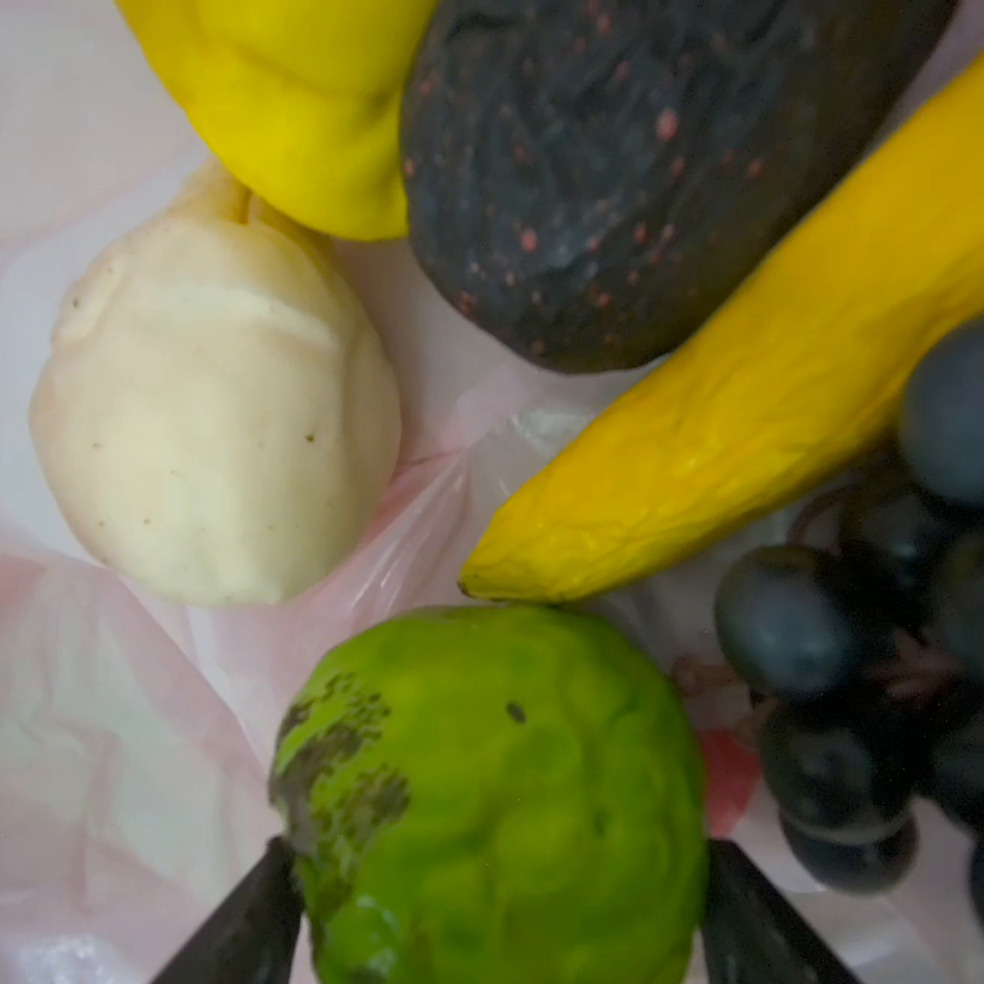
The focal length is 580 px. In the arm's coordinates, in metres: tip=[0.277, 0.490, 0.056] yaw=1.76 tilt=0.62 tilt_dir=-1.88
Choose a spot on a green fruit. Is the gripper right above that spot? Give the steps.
Green fruit: pixel (487, 765)
Going straight down, the gripper lands at: (495, 875)
Gap right in the image ≈ 0.007 m
Gap up in the image ≈ 0.027 m
Image right, in the arm's axes = (cos(yaw), sin(yaw)) = (cos(1.76), sin(1.76)) = (-0.188, 0.982)
Image up, in the arm's axes = (-sin(yaw), cos(yaw)) = (-0.982, -0.188)
Move = gap right · image right + gap up · image up = 0.007 · (-0.188, 0.982) + 0.027 · (-0.982, -0.188) = (-0.028, 0.002) m
Target = tip + move = (0.277, 0.490) + (-0.028, 0.002) = (0.249, 0.492) m
Length of the move = √((-0.028)² + 0.002²) = 0.028 m
Lined up (within 0.02 m)? 0.028 ≥ 0.02, so no
